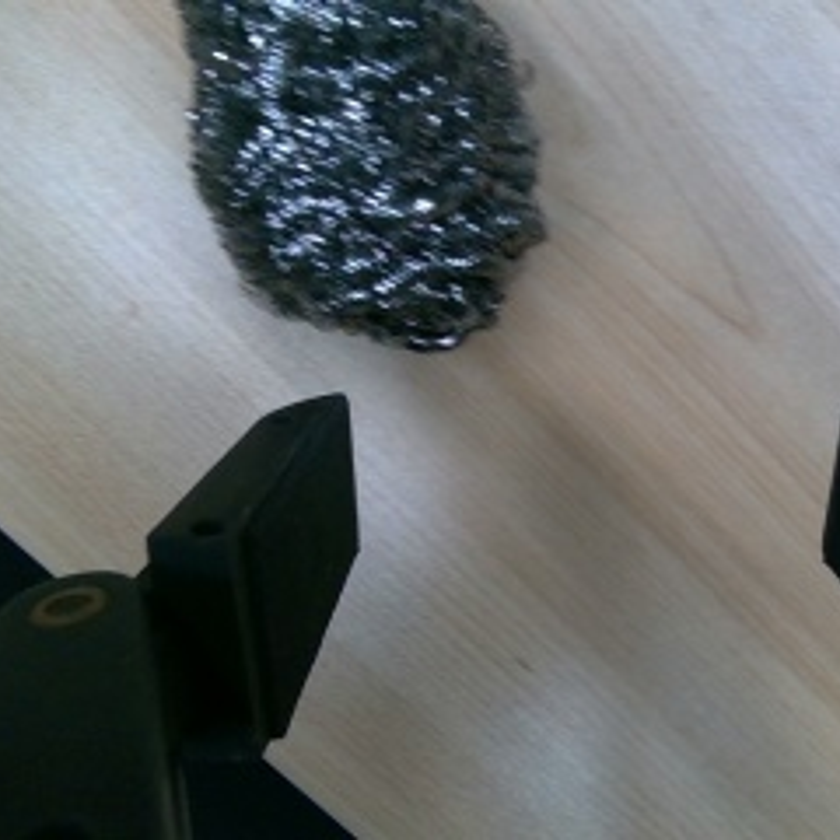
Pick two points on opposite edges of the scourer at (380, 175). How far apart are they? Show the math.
True span ≈ 4.6 cm
Opposite edges: (197, 175), (533, 175)
Apparent span = 533 - 197 = 336 px
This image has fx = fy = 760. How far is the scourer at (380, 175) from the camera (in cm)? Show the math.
Depth = focal length * true span / apparent span = 760 * 4.6 / 336 = 10.4 cm
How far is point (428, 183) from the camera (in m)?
0.099
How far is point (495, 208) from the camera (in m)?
0.107
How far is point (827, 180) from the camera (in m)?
0.143
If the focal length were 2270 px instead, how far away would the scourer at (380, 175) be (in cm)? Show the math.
Depth = focal length * true span / apparent span = 2270 * 4.6 / 336 = 31.1 cm
